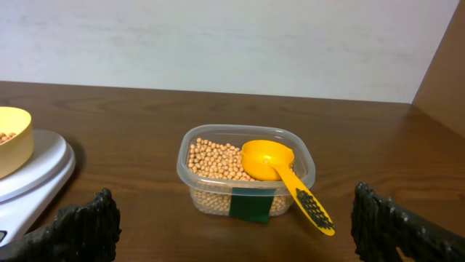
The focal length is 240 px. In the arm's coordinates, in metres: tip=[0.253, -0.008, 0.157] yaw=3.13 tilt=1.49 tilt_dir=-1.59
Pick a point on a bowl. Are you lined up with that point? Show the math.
Bowl: pixel (17, 148)
Going straight down, the gripper lands: below the image
Gap right in the image ~ -0.236 m
Gap up in the image ~ 0.151 m
Image right, in the arm's axes = (cos(yaw), sin(yaw)) = (cos(3.13), sin(3.13)) = (-1.000, 0.012)
Image up, in the arm's axes = (-sin(yaw), cos(yaw)) = (-0.012, -1.000)
Move = gap right * image right + gap up * image up = -0.236 * (-1.000, 0.012) + 0.151 * (-0.012, -1.000) = (0.234, -0.154) m
New position = tip + move = (0.253, -0.008) + (0.234, -0.154) = (0.487, -0.162) m
Length of the move = sqrt(0.234**2 + (-0.154)**2) = 0.280 m
Lined up (within 0.02 m)? 0.280 >= 0.02, so no
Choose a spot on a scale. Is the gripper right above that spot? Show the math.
Scale: pixel (30, 186)
Going straight down, the gripper lands: below the image
Gap right in the image ~ -0.222 m
Gap up in the image ~ 0.133 m
Image right, in the arm's axes = (cos(yaw), sin(yaw)) = (cos(3.13), sin(3.13)) = (-1.000, 0.012)
Image up, in the arm's axes = (-sin(yaw), cos(yaw)) = (-0.012, -1.000)
Move = gap right * image right + gap up * image up = -0.222 * (-1.000, 0.012) + 0.133 * (-0.012, -1.000) = (0.220, -0.136) m
New position = tip + move = (0.253, -0.008) + (0.220, -0.136) = (0.473, -0.144) m
Length of the move = sqrt(0.220**2 + (-0.136)**2) = 0.259 m
Lined up (within 0.02 m)? 0.259 >= 0.02, so no
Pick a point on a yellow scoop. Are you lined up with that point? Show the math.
Yellow scoop: pixel (267, 156)
Going straight down, the gripper lands: below the image
Gap right in the image ~ 0.049 m
Gap up in the image ~ 0.168 m
Image right, in the arm's axes = (cos(yaw), sin(yaw)) = (cos(3.13), sin(3.13)) = (-1.000, 0.012)
Image up, in the arm's axes = (-sin(yaw), cos(yaw)) = (-0.012, -1.000)
Move = gap right * image right + gap up * image up = 0.049 * (-1.000, 0.012) + 0.168 * (-0.012, -1.000) = (-0.051, -0.167) m
New position = tip + move = (0.253, -0.008) + (-0.051, -0.167) = (0.202, -0.175) m
Length of the move = sqrt((-0.051)**2 + (-0.167)**2) = 0.175 m
Lined up (within 0.02 m)? 0.175 >= 0.02, so no
